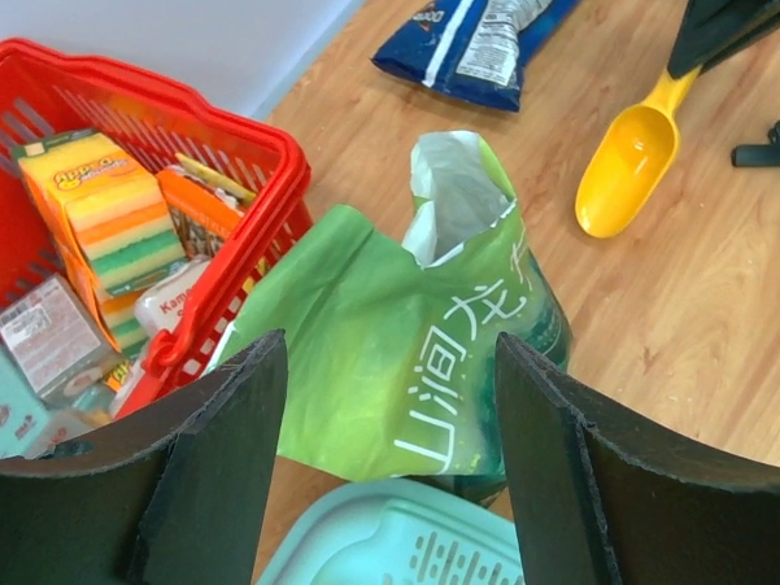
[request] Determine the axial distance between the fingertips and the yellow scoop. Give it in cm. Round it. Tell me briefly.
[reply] Roughly 30 centimeters ahead of the tips.
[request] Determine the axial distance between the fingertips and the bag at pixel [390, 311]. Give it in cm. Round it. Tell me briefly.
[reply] Roughly 10 centimeters ahead of the tips.
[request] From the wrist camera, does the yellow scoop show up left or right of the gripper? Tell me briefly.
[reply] Right, that's it.
